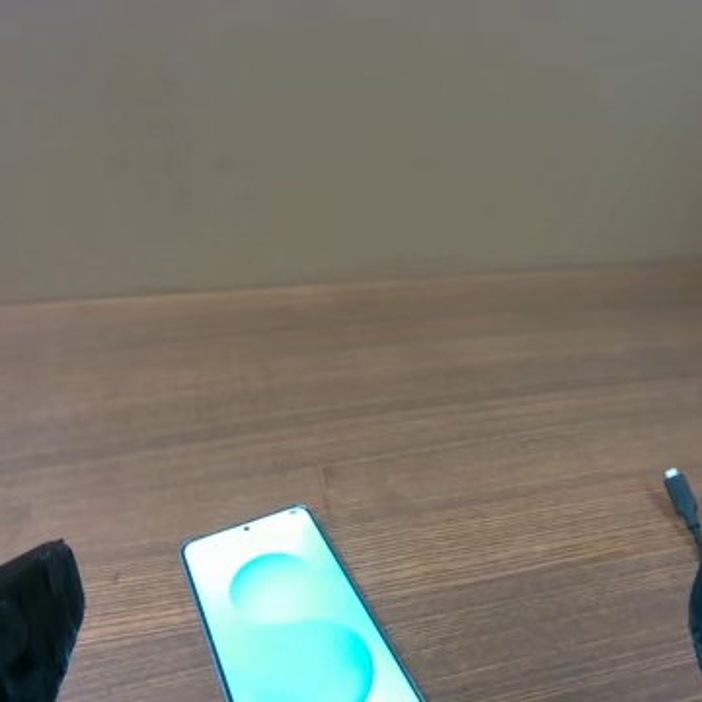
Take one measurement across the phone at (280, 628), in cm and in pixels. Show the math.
Physical size ≈ 6.8 cm
Edges: (213, 651), (363, 601)
Size in the image = √((363 - 213)² + (651 - 601)²) = 158 px
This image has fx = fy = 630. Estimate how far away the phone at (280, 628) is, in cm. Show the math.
Distance from the camera = focal length · physical size / size in the image = 630 · 6.8 / 158 = 27.1 cm
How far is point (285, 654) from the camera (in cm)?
26.9
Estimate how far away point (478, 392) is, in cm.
47.3
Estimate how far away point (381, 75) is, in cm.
55.8
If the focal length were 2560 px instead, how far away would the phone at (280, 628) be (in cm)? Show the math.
Distance from the camera = focal length · physical size / size in the image = 2560 · 6.8 / 158 = 110.2 cm
